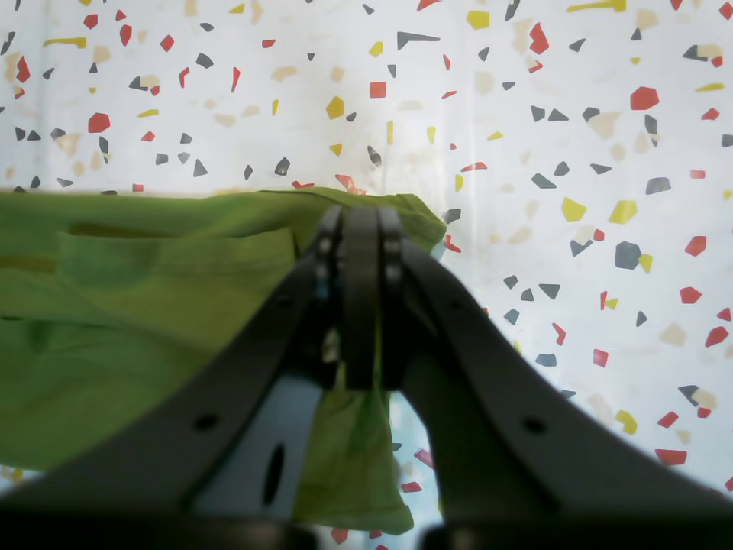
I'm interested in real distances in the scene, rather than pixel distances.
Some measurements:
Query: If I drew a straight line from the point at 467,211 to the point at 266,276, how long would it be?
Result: around 111 mm
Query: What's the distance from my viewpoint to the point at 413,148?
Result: around 230 mm
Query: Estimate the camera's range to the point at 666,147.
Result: around 214 mm
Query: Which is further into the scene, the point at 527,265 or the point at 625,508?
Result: the point at 527,265
